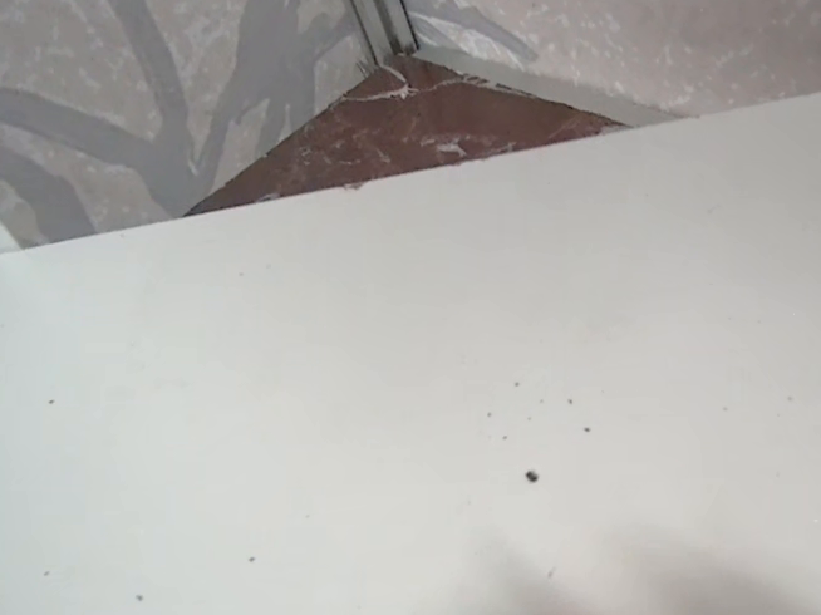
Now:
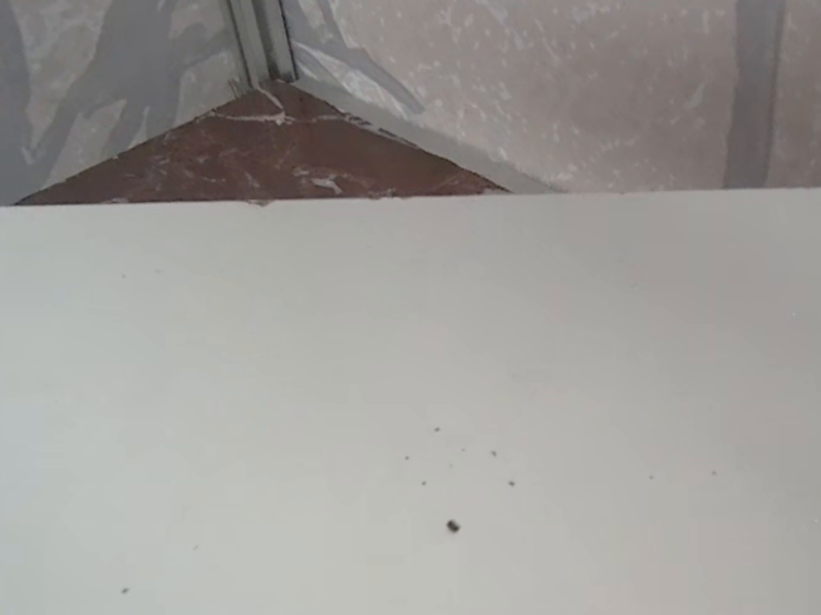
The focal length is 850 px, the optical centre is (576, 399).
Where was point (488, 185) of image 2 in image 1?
[606, 122]
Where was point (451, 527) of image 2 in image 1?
[527, 477]
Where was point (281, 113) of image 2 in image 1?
[405, 86]
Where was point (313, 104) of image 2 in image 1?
[434, 72]
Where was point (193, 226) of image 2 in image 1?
[297, 218]
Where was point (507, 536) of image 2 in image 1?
[583, 481]
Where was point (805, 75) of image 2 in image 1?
out of view
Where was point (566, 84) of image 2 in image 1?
[673, 4]
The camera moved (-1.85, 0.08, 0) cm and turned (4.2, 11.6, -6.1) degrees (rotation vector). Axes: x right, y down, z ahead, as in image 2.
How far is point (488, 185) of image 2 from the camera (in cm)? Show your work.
Match in image 1: (606, 122)
Lens distortion: small, but non-square pixels can throw off triangulation
Estimated depth ≈ 51.5 cm
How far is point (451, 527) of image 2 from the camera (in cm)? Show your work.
Match in image 1: (527, 477)
Lens distortion: small
Without the rotation = (527, 477) rotated by (-4.2, -11.6, 6.1) degrees = (337, 529)
Disparity in x = 337 - 451 = -114 px
Pixels from centre = 337 - 576 = -239 px
Depth = (focal length × move right - pixels from centre × move ahead) / disparity = (850 × (-1.85) - (-239) × 0) / (-114) = (-1572.5 - 0) / (-114) = -1572.5 / (-114) = 13.8 cm
